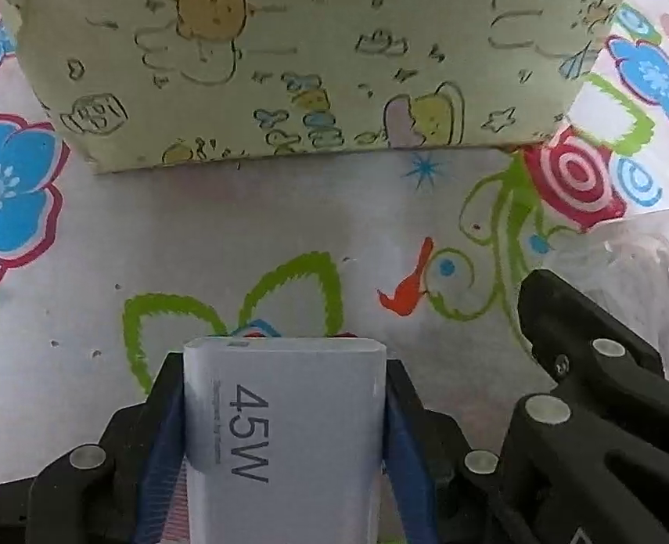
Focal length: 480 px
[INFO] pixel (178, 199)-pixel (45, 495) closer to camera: pixel (45, 495)
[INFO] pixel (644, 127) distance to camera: 0.213 metres
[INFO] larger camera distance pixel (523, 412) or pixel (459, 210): pixel (459, 210)
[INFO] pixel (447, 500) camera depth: 0.068 metres
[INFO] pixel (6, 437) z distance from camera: 0.131 metres
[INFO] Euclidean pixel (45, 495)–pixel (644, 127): 0.286 metres
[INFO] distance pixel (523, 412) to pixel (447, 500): 0.018 metres
